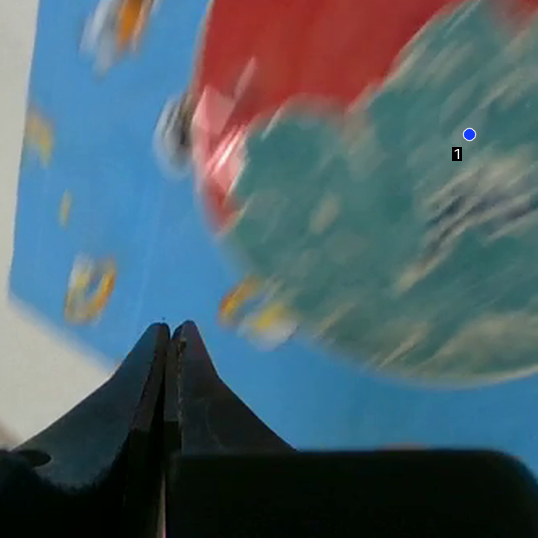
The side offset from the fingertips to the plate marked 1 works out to 111 millimeters to the right.
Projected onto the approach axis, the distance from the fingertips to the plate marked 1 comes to 111 millimeters.
